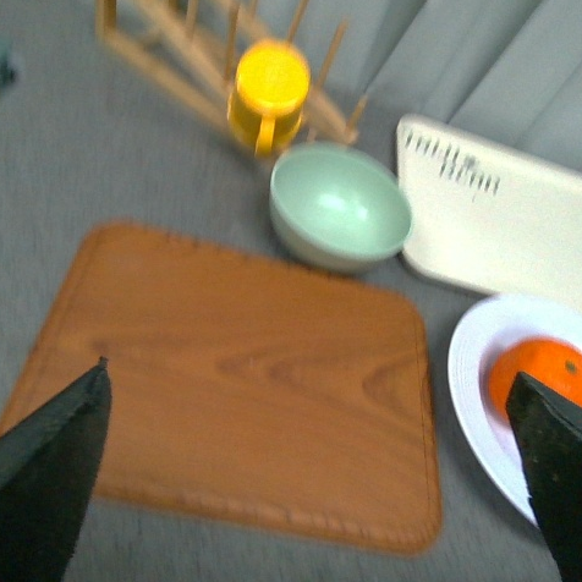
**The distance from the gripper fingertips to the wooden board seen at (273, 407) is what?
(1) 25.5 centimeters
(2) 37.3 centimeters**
1

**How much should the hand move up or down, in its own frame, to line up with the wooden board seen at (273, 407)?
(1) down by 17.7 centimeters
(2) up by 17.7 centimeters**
1

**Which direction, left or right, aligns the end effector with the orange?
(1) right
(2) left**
1

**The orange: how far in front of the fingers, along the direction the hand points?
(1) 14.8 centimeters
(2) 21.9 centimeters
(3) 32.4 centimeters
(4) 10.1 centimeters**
2

